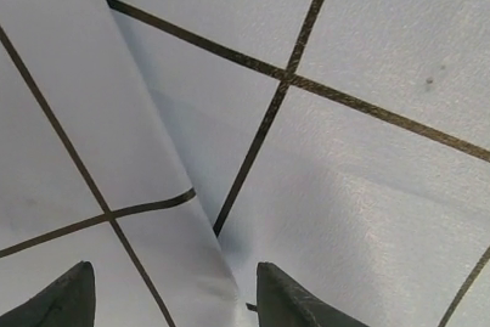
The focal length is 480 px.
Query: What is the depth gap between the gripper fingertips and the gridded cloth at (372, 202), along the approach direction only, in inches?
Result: Approx. 0.6 in.
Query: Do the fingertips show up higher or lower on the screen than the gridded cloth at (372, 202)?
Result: The fingertips are lower in the 2D image.
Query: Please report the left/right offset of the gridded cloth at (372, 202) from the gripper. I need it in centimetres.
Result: Roughly 6.1 cm to the right for the gridded cloth at (372, 202).
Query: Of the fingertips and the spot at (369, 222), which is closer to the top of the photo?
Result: The spot at (369, 222) is closer to the top edge than the fingertips.
